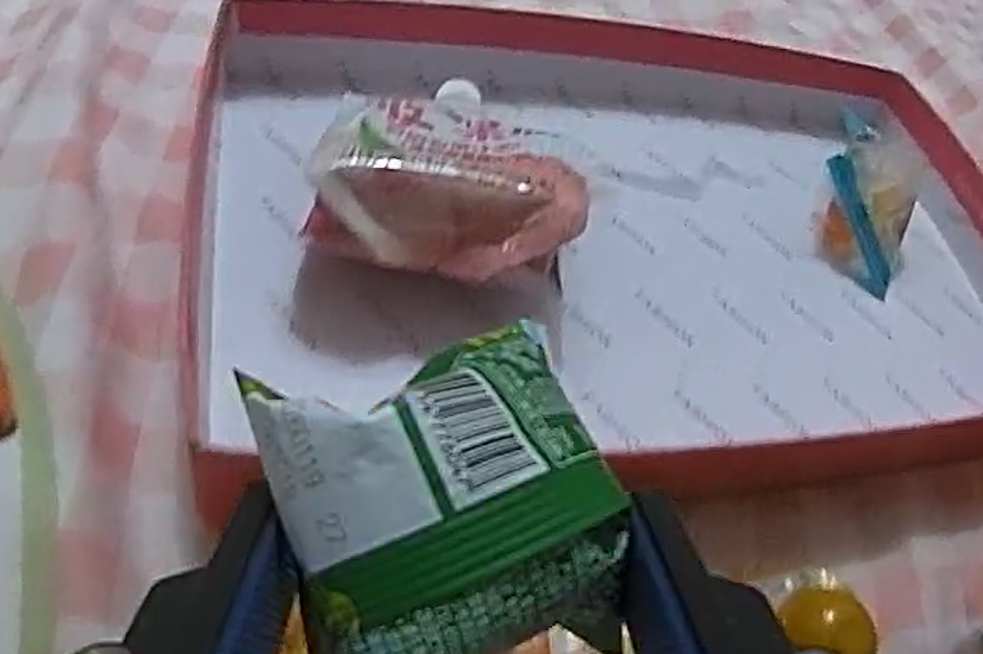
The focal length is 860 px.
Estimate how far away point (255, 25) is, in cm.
27.2
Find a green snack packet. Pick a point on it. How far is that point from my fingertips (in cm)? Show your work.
Where the fingertips would meet: pixel (447, 507), depth ~ 13.1 cm
Green snack packet: pixel (457, 517), depth ~ 9.9 cm
Ahead = object depth - fingertip depth = 9.9 - 13.1 = -3.2 cm
Right of the fingertips ~ 0.1 cm
Down from the fingertips ~ -0.7 cm
Distance = sqrt(ahead**2 + right**2 + down**2) = sqrt((-3.2)**2 + 0.1**2 + (-0.7)**2) = 3.3 cm
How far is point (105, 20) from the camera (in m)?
0.282
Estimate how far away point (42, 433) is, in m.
0.173
